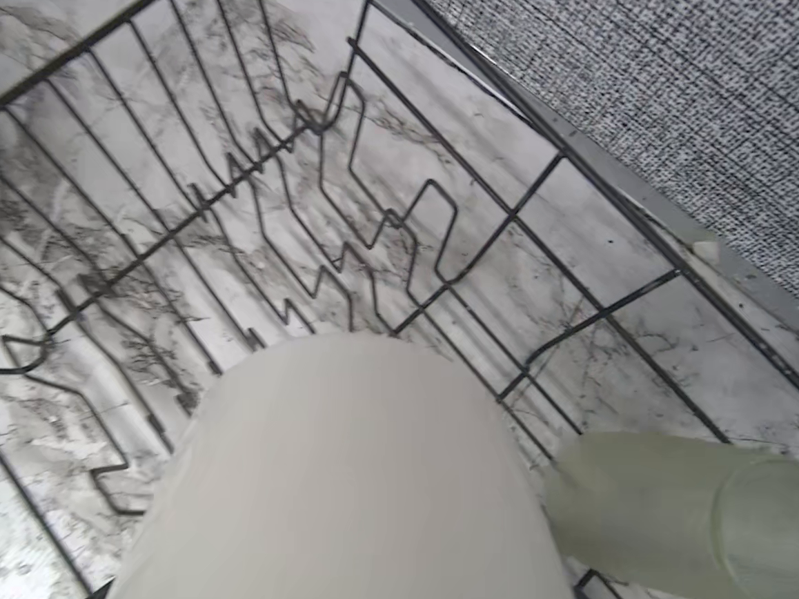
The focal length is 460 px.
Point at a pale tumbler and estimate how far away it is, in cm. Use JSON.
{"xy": [695, 524], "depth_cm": 18.7}
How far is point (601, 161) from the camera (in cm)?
38.5
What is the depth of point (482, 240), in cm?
35.0
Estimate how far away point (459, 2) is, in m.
0.39
